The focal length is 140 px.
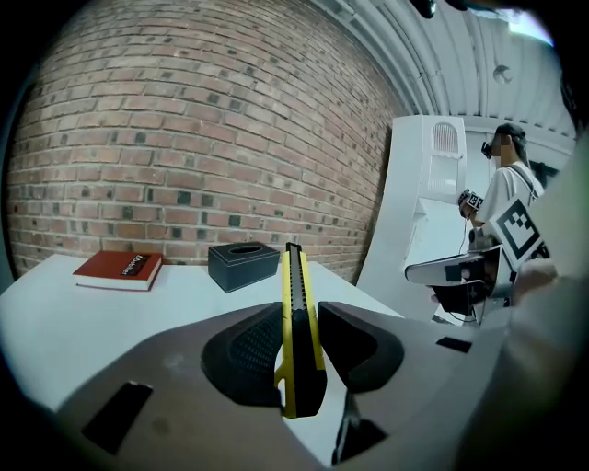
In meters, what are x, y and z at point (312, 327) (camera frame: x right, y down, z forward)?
(0.012, 0.071, 0.094)

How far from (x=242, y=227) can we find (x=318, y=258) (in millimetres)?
455

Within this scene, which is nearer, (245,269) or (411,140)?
(245,269)

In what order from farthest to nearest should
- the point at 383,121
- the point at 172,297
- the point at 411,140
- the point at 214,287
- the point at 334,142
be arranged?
the point at 383,121, the point at 411,140, the point at 334,142, the point at 214,287, the point at 172,297

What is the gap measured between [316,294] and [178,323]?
1.222ft

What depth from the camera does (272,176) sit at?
50.3 cm

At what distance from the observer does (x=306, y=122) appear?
1.658ft

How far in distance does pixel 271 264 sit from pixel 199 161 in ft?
1.34

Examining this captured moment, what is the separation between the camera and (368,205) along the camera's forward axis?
0.92 meters

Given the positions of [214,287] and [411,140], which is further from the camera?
[411,140]

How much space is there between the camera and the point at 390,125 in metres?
0.89

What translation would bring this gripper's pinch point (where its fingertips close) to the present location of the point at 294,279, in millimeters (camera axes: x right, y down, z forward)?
(-10, -14, 10)

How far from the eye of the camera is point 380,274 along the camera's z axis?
2.809 ft

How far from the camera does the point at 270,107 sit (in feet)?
1.34

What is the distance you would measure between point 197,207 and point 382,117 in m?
1.37

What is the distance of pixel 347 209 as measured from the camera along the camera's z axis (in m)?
0.80

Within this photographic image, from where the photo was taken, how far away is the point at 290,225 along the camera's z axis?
2.000 feet

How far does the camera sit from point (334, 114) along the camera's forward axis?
56.7 centimetres

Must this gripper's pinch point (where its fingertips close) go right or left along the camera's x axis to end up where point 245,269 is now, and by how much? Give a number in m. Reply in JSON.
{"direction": "left", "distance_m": 0.149}

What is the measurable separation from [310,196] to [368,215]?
571 mm

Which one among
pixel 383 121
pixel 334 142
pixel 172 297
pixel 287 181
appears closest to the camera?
pixel 172 297

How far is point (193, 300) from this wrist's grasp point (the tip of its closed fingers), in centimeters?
31.9

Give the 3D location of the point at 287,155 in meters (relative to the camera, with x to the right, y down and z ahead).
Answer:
(-0.035, -0.319, 0.508)

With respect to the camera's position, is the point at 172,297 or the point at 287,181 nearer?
the point at 172,297

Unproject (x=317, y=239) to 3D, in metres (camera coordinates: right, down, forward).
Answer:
(0.114, 0.025, 0.728)

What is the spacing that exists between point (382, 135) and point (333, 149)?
627mm

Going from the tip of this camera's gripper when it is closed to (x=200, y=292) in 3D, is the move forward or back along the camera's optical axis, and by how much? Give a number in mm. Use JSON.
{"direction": "forward", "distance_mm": 196}
